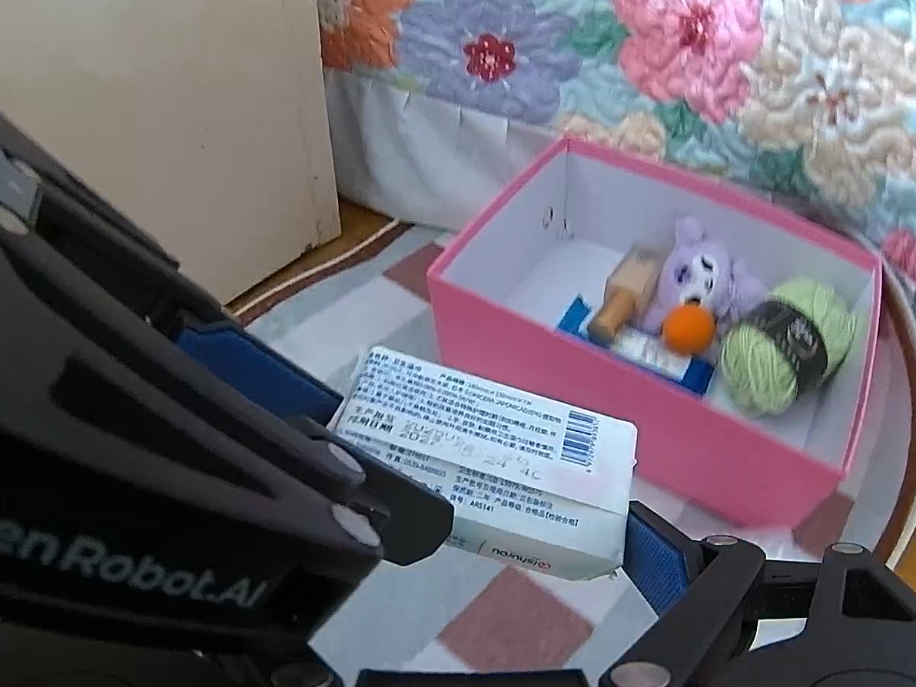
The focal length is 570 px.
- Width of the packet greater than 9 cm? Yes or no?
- No
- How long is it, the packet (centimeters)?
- Approximately 7.4 cm
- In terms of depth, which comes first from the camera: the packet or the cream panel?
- The packet
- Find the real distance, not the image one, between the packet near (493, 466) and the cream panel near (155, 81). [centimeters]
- Approximately 37.4 cm
